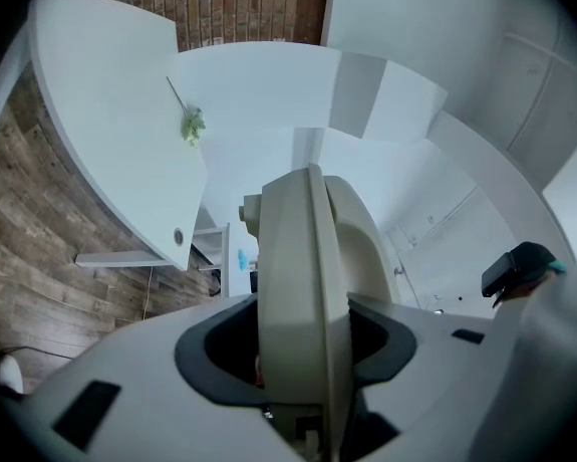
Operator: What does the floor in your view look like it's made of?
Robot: Wood or wood-look planks
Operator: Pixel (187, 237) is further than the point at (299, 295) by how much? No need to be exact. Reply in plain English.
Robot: My estimate is 44 centimetres.
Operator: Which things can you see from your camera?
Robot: I can see a white table, a green sprig, a cream-coloured device in front of me, a plank-patterned floor and white walls.
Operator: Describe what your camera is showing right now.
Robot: A wide-angle, distorted view of a white room shows a cream-coloured device up close and a white table with a leafy sprig on it.
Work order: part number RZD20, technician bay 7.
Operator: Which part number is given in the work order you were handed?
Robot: The part number is RZD20.
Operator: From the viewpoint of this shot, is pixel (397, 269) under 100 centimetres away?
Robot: nope
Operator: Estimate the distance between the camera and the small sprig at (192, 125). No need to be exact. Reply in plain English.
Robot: Around 48 centimetres.
